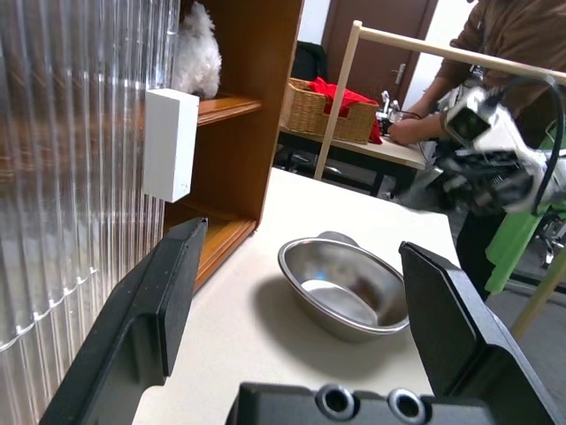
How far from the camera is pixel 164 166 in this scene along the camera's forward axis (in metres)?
0.20

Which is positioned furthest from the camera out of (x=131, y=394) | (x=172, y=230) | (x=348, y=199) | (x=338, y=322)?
(x=348, y=199)

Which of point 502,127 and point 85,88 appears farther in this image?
point 502,127

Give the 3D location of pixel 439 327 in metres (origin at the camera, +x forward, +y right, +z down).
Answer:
(0.085, 0.038, 0.028)

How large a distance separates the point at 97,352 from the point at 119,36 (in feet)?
0.47

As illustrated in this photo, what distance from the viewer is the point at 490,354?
0.226ft

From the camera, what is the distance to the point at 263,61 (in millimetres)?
373

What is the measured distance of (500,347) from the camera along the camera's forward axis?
67 millimetres

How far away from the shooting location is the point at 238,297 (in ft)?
1.18

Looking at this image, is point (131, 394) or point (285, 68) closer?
point (131, 394)

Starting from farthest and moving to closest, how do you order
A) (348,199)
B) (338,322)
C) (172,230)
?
1. (348,199)
2. (338,322)
3. (172,230)

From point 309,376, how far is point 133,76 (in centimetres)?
25.4

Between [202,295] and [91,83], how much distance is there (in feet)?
0.81

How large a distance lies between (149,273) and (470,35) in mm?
1142

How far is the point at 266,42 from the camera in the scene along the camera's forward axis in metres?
0.36

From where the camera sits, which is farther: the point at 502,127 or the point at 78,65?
the point at 502,127

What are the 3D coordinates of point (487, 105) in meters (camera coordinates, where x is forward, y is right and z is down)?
(0.339, 0.201, -0.107)

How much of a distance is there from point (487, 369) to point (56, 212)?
0.16 m

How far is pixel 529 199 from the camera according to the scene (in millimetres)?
331

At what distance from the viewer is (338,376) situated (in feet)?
0.96

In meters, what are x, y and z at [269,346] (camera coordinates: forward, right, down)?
(0.309, -0.012, 0.118)

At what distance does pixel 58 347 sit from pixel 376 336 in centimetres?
26.3

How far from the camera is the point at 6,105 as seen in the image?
0.11 m
